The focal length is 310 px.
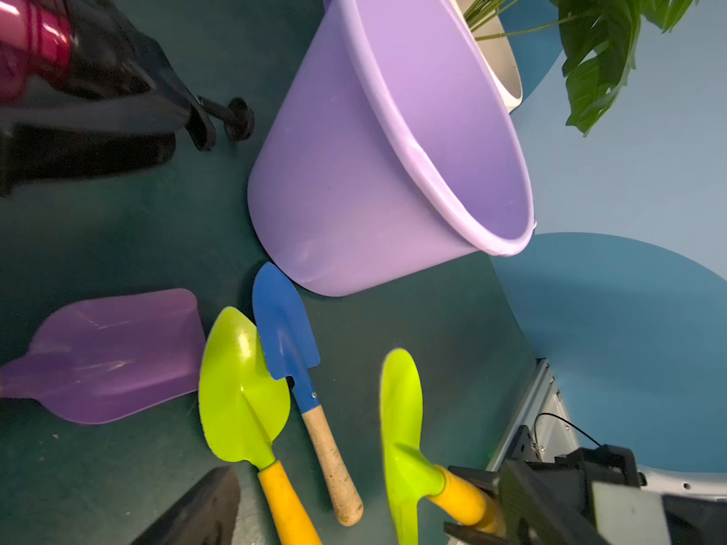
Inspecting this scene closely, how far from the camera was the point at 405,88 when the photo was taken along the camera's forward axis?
29.7cm

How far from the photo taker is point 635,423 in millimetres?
581

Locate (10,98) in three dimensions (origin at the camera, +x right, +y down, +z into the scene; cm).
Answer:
(-17.8, -8.2, 16.5)

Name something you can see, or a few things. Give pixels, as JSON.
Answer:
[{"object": "raised lime-green shovel", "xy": [403, 414]}]

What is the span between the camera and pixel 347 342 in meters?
0.304

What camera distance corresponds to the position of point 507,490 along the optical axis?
3.15 inches

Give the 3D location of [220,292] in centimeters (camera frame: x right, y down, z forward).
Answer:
(-11.0, 1.6, 23.7)

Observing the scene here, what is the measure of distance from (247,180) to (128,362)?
6.58 inches

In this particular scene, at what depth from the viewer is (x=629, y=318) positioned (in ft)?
1.807

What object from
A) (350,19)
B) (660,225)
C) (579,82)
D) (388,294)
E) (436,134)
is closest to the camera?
(350,19)

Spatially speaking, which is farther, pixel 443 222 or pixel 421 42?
pixel 421 42

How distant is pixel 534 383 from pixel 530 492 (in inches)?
23.26

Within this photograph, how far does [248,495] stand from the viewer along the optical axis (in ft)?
0.674

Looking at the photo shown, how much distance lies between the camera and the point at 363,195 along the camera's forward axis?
0.177 metres

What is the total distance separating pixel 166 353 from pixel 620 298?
70.1 cm

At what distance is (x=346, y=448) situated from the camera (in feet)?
0.872

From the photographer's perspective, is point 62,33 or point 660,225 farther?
point 660,225

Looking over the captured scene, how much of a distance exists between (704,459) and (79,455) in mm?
895
